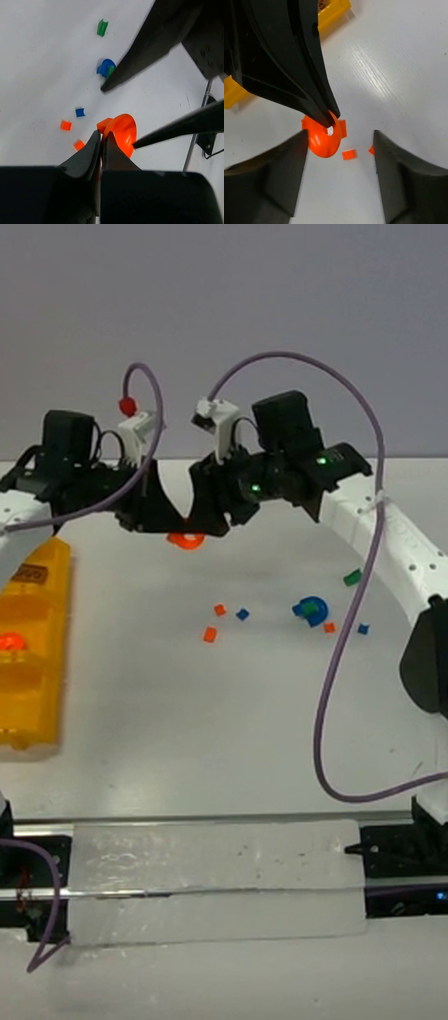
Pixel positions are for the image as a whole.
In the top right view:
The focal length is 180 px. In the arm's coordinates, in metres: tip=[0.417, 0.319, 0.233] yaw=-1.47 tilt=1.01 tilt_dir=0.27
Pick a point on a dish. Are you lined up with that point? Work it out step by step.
Dish: pixel (318, 142)
Going straight down, the gripper lands at: (341, 133)
Error right in the image ≈ -0.022 m
Error up in the image ≈ -0.008 m
Image right, in the arm's axes = (cos(yaw), sin(yaw)) = (cos(-1.47), sin(-1.47)) = (0.101, -0.995)
Image up, in the arm's axes = (-sin(yaw), cos(yaw)) = (0.995, 0.101)
Move = error right * image right + error up * image up = -0.022 * (0.101, -0.995) + (-0.008) * (0.995, 0.101) = (-0.010, 0.021) m
New position = tip + move = (0.417, 0.319) + (-0.010, 0.021) = (0.407, 0.340) m
Length of the move = sqrt((-0.010)^2 + 0.021^2) = 0.023 m
Lined up (within 0.02 m)? 0.023 >= 0.02, so no
